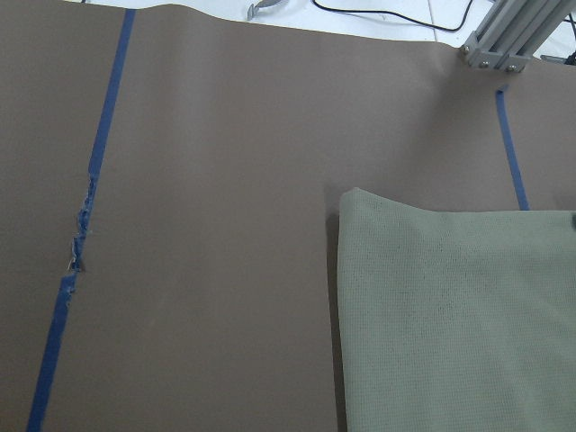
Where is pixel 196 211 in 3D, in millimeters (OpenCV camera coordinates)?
(-77, -6, 352)

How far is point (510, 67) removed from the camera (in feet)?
1.527

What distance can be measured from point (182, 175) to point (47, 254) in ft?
0.398

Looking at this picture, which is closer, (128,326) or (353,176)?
(128,326)

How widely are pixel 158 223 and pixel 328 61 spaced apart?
0.809 ft

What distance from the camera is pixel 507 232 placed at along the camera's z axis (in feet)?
1.275

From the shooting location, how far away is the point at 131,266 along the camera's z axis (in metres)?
0.326

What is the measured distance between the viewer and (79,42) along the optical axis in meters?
0.406

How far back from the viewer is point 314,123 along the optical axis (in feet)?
1.336

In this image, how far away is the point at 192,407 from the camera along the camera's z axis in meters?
0.292

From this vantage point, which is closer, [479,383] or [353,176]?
[479,383]

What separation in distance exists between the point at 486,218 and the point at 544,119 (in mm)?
157

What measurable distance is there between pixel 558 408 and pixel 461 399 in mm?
82

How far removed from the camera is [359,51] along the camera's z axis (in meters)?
0.455

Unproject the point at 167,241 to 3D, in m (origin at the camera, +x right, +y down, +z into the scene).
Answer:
(-0.097, 0.019, 0.338)

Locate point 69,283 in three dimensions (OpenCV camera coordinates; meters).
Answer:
(-0.164, 0.049, 0.314)

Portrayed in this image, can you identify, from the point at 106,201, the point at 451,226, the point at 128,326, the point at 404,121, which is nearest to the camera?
the point at 128,326

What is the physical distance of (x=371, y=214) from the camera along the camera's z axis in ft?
1.228

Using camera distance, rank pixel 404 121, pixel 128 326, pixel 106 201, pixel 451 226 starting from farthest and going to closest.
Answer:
pixel 404 121 → pixel 451 226 → pixel 106 201 → pixel 128 326

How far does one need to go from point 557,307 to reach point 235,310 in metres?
0.279

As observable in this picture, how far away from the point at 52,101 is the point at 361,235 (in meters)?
0.301

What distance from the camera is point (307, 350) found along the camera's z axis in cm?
31.9

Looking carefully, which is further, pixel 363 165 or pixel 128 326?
pixel 363 165
